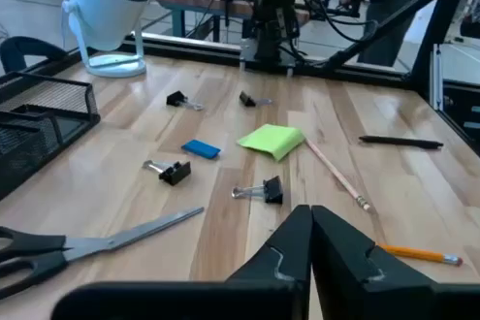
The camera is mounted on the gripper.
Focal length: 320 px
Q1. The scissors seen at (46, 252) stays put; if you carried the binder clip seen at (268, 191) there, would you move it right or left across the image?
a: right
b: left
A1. b

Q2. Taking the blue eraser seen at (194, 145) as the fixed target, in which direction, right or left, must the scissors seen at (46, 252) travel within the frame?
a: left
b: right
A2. b

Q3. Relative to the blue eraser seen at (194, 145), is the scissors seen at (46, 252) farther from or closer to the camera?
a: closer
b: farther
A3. a

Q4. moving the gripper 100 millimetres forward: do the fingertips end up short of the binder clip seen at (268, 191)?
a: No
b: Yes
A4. b

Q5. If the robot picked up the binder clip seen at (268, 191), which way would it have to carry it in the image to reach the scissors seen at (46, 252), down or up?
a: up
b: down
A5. b

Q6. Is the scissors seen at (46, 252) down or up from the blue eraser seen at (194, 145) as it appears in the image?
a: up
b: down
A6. b

